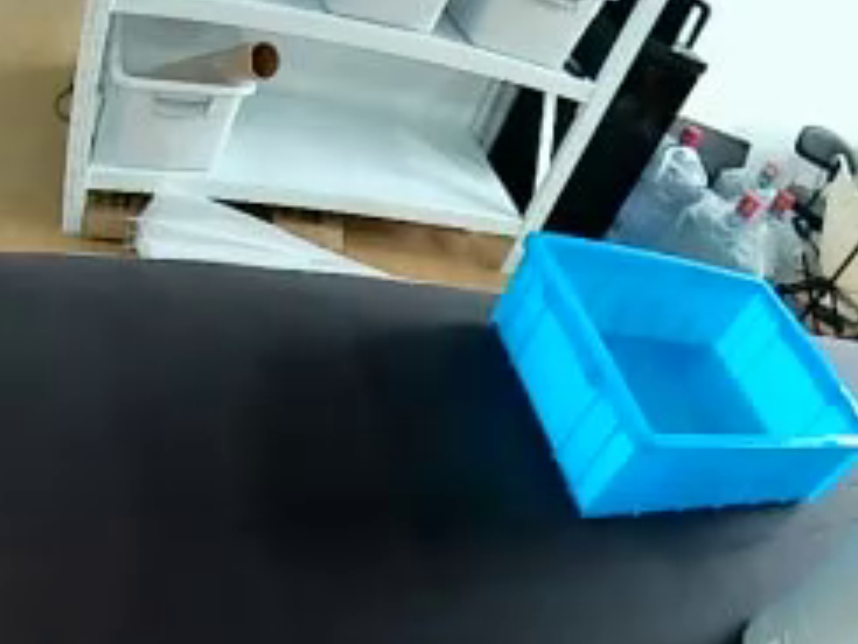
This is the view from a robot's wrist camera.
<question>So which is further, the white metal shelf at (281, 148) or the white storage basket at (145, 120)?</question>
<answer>white metal shelf</answer>
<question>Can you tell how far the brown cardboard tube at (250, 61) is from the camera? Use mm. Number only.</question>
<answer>1237</answer>
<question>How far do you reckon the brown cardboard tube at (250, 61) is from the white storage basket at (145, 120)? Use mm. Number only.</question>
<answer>241</answer>
